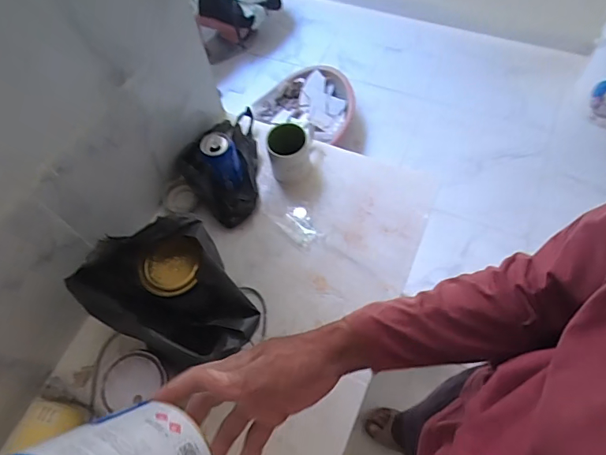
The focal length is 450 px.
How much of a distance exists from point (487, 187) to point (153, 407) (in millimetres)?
1616

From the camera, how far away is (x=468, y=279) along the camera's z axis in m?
0.44

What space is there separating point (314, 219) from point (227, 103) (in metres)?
1.40

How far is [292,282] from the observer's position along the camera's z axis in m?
0.81

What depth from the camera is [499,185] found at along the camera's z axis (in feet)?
5.58

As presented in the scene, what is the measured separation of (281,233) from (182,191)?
22.6cm

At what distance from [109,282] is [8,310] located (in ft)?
0.45

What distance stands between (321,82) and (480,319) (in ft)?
4.94

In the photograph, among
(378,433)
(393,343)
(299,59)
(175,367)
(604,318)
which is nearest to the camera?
(604,318)

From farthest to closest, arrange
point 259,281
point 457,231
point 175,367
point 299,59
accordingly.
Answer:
point 299,59 → point 457,231 → point 259,281 → point 175,367

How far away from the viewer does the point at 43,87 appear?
0.90 metres

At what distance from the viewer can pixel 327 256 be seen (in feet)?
2.72

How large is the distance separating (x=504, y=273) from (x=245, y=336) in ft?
1.12

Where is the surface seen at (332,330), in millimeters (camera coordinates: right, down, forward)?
(27, 96, 421)

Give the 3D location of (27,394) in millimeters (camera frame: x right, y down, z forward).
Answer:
(-437, 264, 705)

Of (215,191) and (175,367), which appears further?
(215,191)

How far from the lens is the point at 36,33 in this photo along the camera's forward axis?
2.740 feet

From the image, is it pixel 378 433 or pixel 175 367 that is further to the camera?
pixel 378 433

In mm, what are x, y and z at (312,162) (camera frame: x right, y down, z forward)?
(18, -136, 915)

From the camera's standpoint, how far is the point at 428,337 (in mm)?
424

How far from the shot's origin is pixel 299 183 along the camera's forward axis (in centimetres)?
86.1

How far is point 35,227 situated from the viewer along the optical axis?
0.62 meters
